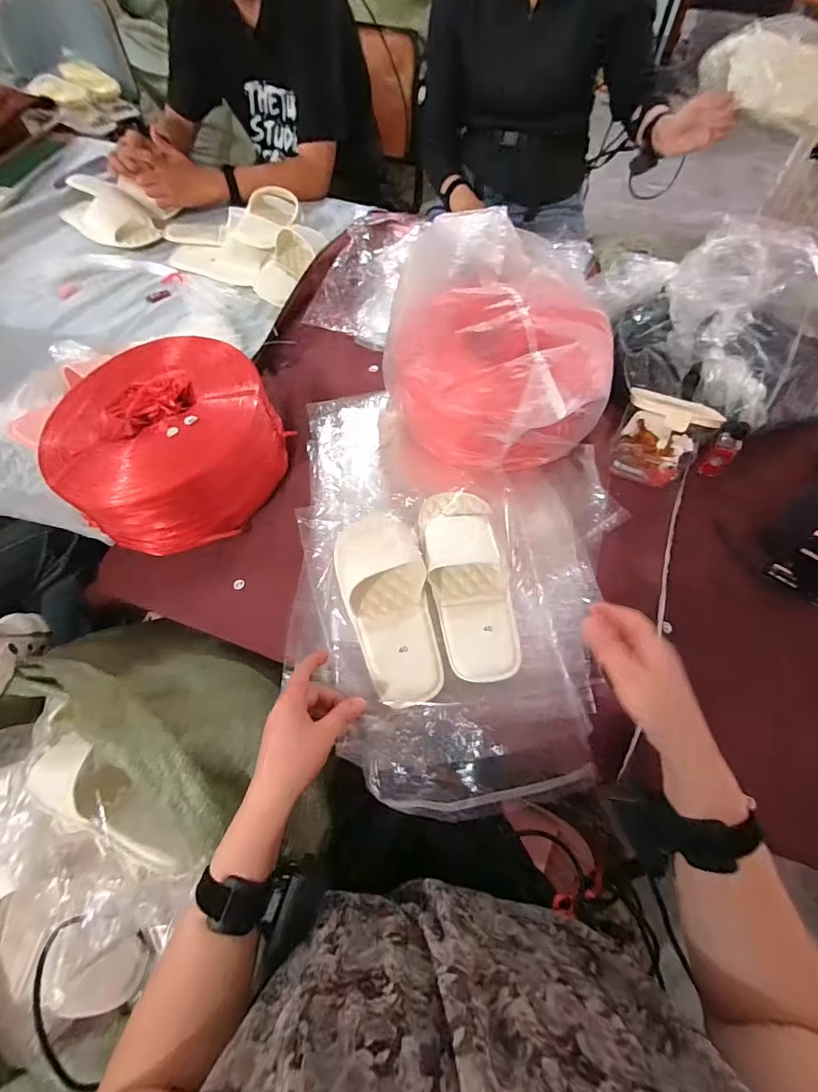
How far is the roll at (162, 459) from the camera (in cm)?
59.3
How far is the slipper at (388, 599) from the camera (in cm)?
50.7
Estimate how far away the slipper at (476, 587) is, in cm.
52.0
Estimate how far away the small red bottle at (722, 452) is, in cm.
59.6
